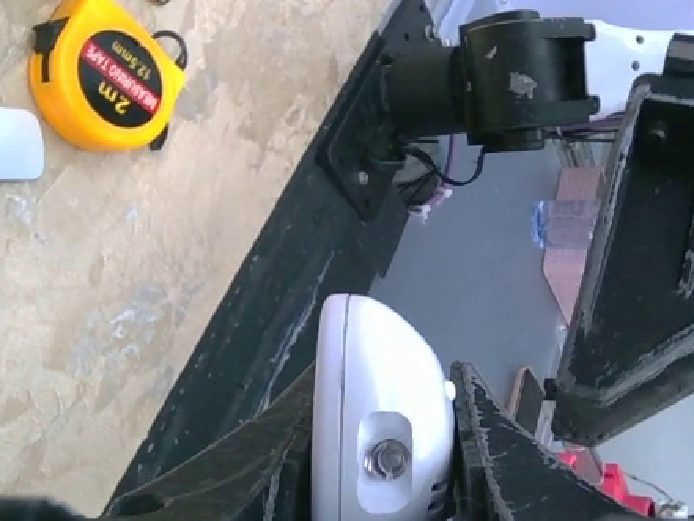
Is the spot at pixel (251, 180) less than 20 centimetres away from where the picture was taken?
No

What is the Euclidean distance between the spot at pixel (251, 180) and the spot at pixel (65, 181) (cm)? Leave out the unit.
11.3

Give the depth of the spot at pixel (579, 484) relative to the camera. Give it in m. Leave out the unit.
0.091

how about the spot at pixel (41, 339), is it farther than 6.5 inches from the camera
Yes

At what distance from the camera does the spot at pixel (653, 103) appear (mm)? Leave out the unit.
165

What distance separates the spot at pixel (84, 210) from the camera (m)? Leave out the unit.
0.305

